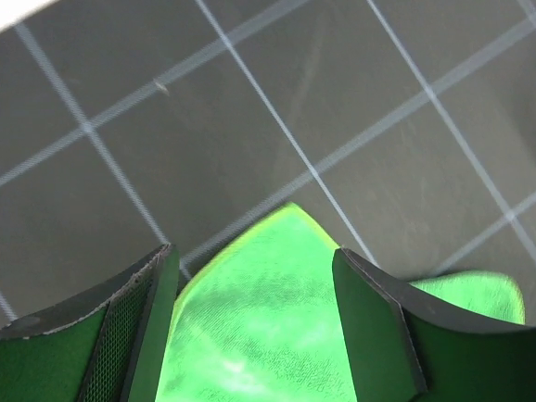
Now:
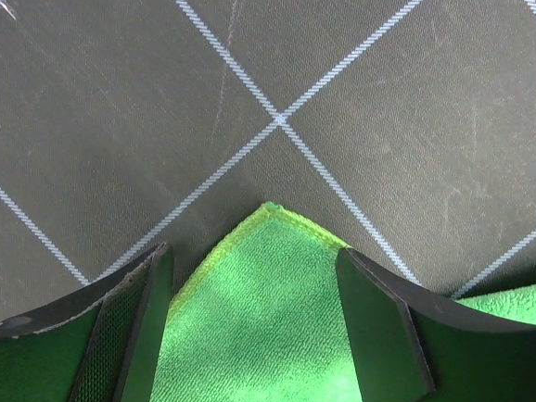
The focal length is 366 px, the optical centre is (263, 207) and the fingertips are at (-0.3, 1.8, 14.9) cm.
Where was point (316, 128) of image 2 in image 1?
[335, 181]
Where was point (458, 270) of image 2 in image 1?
[408, 270]
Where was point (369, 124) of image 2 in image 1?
[365, 183]
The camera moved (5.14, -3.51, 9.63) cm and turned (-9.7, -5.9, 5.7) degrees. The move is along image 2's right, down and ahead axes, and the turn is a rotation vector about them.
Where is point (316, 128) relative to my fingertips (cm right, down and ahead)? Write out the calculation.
Same point in image 1: (335, 181)
Lens distortion: small
Corrected for the turn = (335, 181) rotated by (9.7, 5.9, -5.7) degrees = (372, 106)
Shift in x = 372 − 316 = 56 px
Pixels from centre = 372 − 263 = 109 px
Depth = (focal length × move right − pixels from centre × move ahead) ÷ shift = (366 × 5.14 − 109 × 9.63) ÷ 56 = (1881.24 − 1049.67) ÷ 56 = 831.57 ÷ 56 = 14.8 cm
Right of the camera = (x − centre x) × depth ÷ focal length = (316 − 263) × 14.8 ÷ 366 = 2.1 cm
Down from the camera = (y − centre y) × depth ÷ focal length = (128 − 207) × 14.8 ÷ 366 = -3.2 cm
Offset = (right, down, depth) − fingertips = (2.1, -3.2, 14.8) − (-0.3, 1.8, 14.9) = (2.4, -5.0, -0.1) cm
Between the fingers? no
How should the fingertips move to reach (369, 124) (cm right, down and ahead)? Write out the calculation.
Same point in image 1: (365, 183)
Lens distortion: small
Corrected for the turn = (365, 183) rotated by (9.7, 5.9, -5.7) degrees = (404, 105)
Shift in x = 404 − 369 = 35 px
Pixels from centre = 404 − 263 = 141 px
Depth = (focal length × move right − pixels from centre × move ahead) ÷ shift = (366 × 5.14 − 141 × 9.63) ÷ 35 = (1881.24 − 1357.83) ÷ 35 = 523.41 ÷ 35 = 15.0 cm
Right of the camera = (x − centre x) × depth ÷ focal length = (369 − 263) × 15.0 ÷ 366 = 4.3 cm
Down from the camera = (y − centre y) × depth ÷ focal length = (124 − 207) × 15.0 ÷ 366 = -3.4 cm
Offset = (right, down, depth) − fingertips = (4.3, -3.4, 15.0) − (-0.3, 1.8, 14.9) = (4.6, -5.2, 0.1) cm
Between the fingers? no
